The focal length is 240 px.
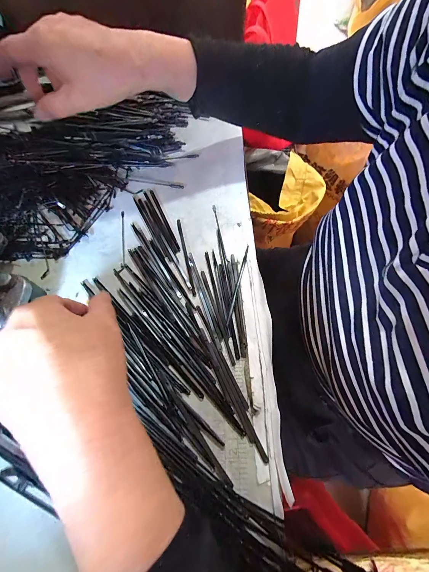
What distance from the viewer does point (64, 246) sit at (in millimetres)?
272

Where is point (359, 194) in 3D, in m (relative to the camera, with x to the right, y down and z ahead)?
(0.127, -0.080, 0.214)

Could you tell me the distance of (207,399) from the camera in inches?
8.06

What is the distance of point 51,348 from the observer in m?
0.13

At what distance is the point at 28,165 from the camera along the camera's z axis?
30.0cm

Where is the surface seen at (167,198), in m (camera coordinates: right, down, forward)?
(-0.060, -0.110, 0.310)

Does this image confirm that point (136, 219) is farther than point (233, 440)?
Yes

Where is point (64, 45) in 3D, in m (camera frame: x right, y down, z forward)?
(-0.128, -0.206, 0.209)

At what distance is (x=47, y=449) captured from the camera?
12.5 centimetres

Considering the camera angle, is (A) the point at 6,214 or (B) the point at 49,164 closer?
(A) the point at 6,214

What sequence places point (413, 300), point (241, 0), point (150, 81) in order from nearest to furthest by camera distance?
point (413, 300) → point (150, 81) → point (241, 0)

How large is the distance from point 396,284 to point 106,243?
276 millimetres

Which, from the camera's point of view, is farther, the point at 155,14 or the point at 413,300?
the point at 155,14

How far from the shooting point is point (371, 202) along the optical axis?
0.672 ft

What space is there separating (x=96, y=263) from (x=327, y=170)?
831 millimetres

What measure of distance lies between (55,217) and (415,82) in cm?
35.4

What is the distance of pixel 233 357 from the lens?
221 mm

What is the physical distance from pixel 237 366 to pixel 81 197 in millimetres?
270

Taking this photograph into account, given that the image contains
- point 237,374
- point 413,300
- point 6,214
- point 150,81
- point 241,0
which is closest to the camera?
point 413,300

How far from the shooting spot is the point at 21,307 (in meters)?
0.15

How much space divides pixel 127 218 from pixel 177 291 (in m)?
0.12

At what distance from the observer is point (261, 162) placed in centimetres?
73.9

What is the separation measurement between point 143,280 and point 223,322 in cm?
9.4
